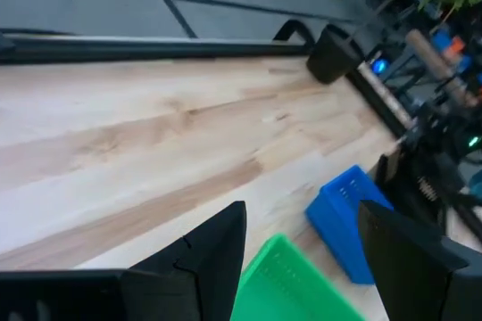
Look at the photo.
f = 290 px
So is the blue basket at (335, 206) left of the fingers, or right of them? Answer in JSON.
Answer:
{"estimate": "right"}
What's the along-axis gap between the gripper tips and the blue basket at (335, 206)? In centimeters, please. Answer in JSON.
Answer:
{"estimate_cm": 23.9}
